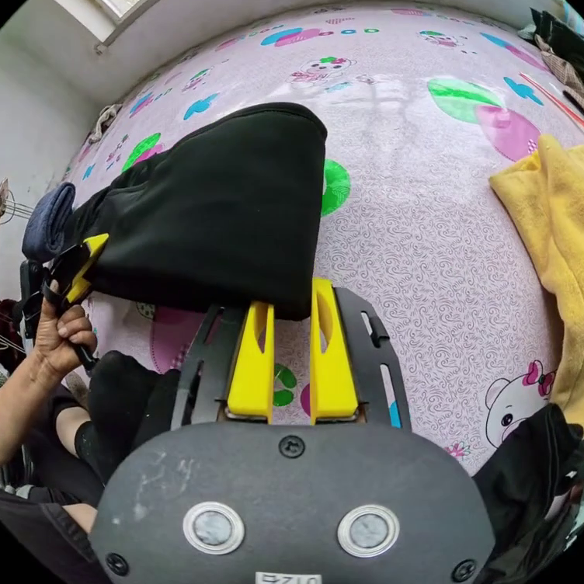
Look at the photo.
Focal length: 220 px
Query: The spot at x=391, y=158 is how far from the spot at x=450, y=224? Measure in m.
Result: Approximately 0.245 m.
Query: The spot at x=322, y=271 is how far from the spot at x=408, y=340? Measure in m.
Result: Approximately 0.243 m.
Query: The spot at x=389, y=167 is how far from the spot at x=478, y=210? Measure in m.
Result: Approximately 0.265 m.
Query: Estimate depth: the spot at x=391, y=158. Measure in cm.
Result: Approximately 49.8 cm.
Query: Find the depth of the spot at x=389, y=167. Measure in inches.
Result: Approximately 19.5 in.
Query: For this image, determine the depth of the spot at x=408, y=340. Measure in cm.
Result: Approximately 41.2 cm.
